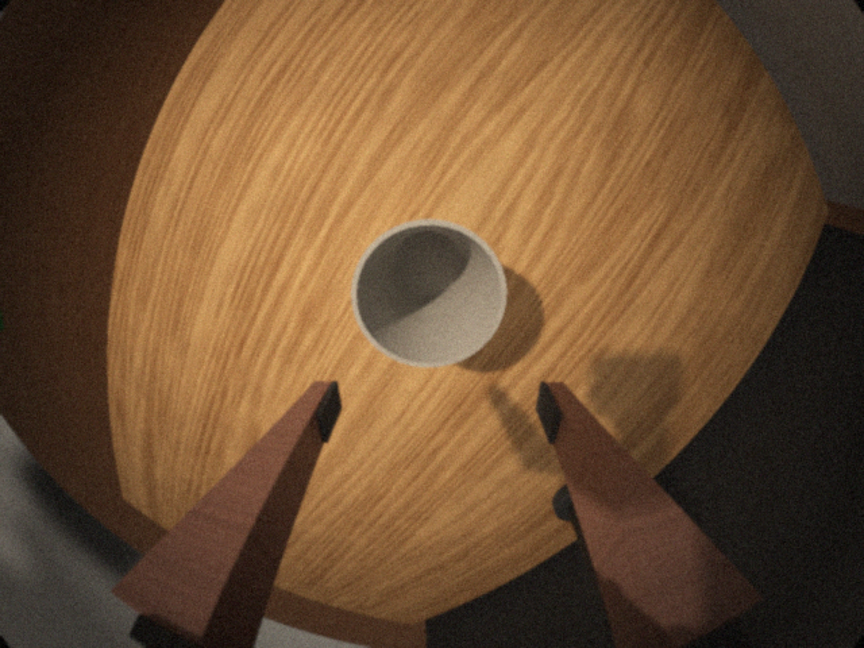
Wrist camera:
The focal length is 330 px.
how far up or down should you move the gripper, in its own frame, to line up on point [689, 189]? (in m) Reply in plain English. Answer: I'd say 0.100 meters up.
how far up or down should you move the gripper, in its own frame, to line up on point [282, 76]? (in m) Reply in plain English. Answer: I'd say 0.181 meters up.
closest to fingertips? the cup / point [594, 354]
Reply in plain English. Answer: Pretty sure it's the cup.
Would moving the gripper 0.1 meters in its pointing direction leave it still before point [689, 189]? Answer: yep
How far do I shift left or right to line up with point [282, 76]? (in m) Reply in plain English. Answer: Something like 0.129 meters to the left.
